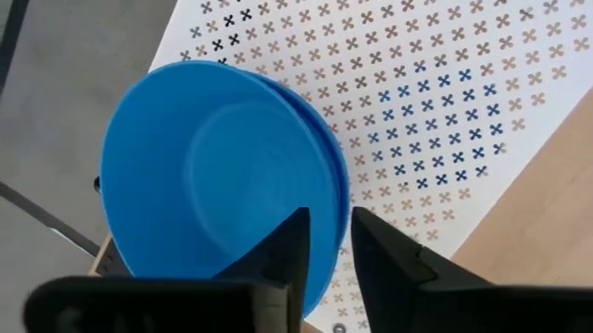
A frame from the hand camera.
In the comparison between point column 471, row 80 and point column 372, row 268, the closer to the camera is point column 372, row 268.
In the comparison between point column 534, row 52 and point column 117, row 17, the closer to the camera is point column 534, row 52.
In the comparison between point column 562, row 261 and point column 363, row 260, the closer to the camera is point column 363, row 260.
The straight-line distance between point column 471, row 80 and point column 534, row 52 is 0.035 meters.
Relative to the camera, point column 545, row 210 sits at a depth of 0.329 meters.
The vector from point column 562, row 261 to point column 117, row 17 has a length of 1.279 meters.
